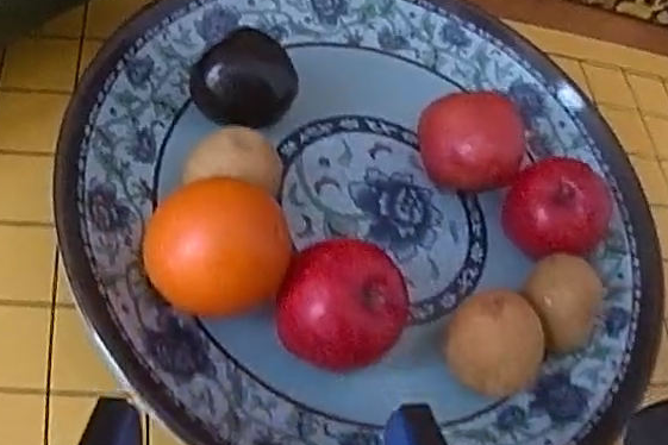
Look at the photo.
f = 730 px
- Tell me if the orange at 218,250 would slide into a 76 millimetres opening without touching the sides.
(A) No
(B) Yes
- (B)
- What depth would a depth sensor at the camera report for the small dark fruit at 244,77?
(A) 360 millimetres
(B) 190 millimetres
- (B)
- I'm wondering whether the small dark fruit at 244,77 is less wide than 40 millimetres.
(A) No
(B) Yes
- (B)
- distance camera the orange at 218,250
(A) 80 millimetres
(B) 23 millimetres
(C) 43 millimetres
(D) 151 millimetres
- (D)
- Judging from the image, how far is the blue-and-white plate at 378,45 from the small dark fruit at 244,77?
(A) 64 millimetres
(B) 119 millimetres
(C) 34 millimetres
- (A)
